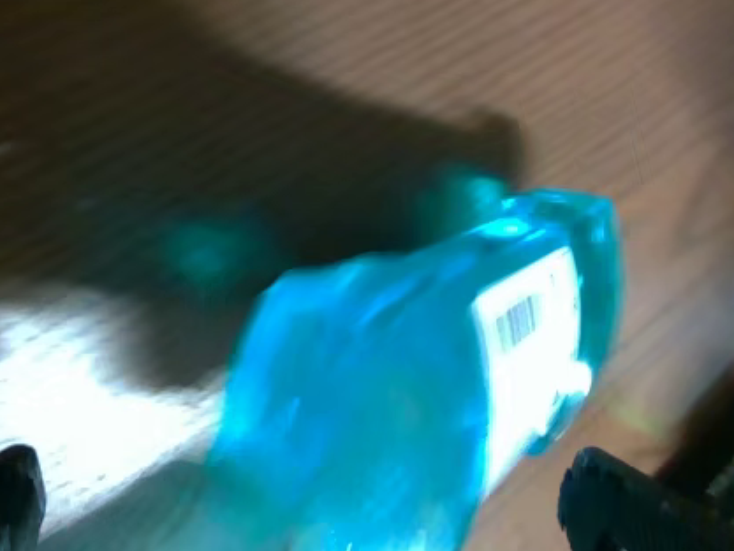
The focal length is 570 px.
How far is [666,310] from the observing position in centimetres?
29.9

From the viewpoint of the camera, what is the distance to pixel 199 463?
145 mm

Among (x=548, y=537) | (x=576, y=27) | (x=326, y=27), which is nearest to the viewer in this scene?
(x=326, y=27)

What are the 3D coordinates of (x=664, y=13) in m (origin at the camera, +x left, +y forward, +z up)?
(-0.104, 0.215, 0.093)

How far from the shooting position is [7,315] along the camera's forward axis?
0.103 metres

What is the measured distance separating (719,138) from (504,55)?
157 mm

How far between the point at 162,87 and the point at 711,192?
0.880 feet

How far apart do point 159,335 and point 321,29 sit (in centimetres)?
7.9

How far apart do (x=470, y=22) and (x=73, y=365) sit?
13.2 centimetres

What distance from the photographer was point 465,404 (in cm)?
11.8

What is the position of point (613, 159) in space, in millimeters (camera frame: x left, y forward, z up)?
(-90, 225, 43)

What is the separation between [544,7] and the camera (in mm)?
174

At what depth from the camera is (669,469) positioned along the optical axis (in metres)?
0.380

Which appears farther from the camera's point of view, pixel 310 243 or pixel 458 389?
pixel 310 243

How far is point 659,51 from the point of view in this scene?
221mm

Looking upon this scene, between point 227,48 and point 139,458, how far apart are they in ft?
0.317

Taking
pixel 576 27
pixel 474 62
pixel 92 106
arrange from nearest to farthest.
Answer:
pixel 92 106 → pixel 474 62 → pixel 576 27

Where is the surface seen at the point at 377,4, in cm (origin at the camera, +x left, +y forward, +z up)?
(-0.2, 13.7, 6.4)

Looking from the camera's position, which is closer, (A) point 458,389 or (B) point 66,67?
(B) point 66,67

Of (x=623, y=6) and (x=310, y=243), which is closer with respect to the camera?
(x=310, y=243)

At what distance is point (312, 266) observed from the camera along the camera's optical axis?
14.8 centimetres

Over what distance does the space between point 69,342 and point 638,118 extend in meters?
0.211

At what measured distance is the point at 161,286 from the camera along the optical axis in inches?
4.82
